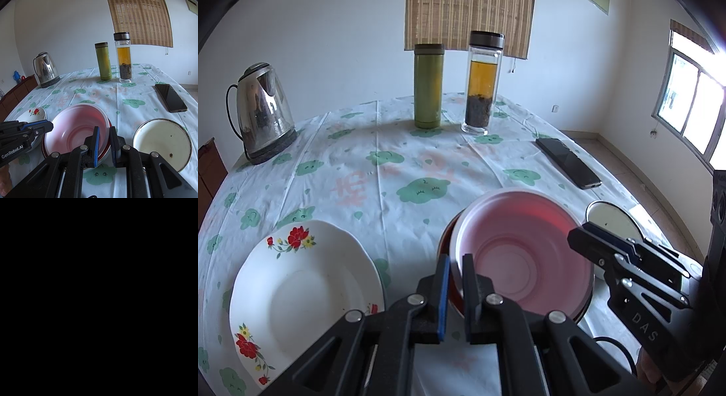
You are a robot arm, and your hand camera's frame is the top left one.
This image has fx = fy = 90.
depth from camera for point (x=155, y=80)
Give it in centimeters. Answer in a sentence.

Point (x=155, y=80) appears at a camera distance of 36.3cm.

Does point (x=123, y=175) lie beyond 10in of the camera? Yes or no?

No

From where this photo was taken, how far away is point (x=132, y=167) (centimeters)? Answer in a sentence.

Looking through the camera, point (x=132, y=167) is about 4.9cm away.

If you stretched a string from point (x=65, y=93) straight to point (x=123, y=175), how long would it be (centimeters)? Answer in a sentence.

The Euclidean distance from point (x=65, y=93) to point (x=123, y=175) measures 38.8cm.

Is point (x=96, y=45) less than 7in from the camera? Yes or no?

No

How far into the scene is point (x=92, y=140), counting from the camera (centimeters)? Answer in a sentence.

The distance between the lens and point (x=92, y=140) is 8.7cm.

